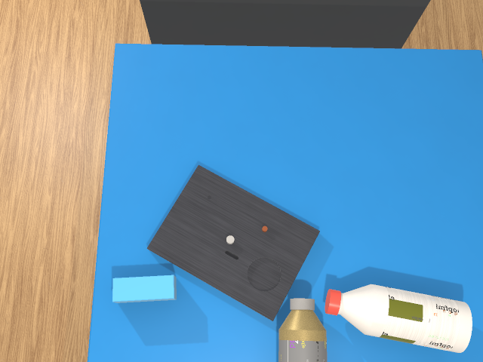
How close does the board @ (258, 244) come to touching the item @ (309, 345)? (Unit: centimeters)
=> 1.1 centimeters
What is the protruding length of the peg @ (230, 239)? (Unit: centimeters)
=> 0.8 centimeters
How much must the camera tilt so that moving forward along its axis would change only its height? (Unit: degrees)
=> 17°
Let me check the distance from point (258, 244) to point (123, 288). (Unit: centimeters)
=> 17.9 centimeters
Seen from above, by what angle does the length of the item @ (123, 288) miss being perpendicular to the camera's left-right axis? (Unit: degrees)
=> 83°
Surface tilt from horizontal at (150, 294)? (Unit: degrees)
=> 0°
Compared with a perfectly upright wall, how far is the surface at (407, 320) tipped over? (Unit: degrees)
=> 78°
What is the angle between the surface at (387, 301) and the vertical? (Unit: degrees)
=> 69°
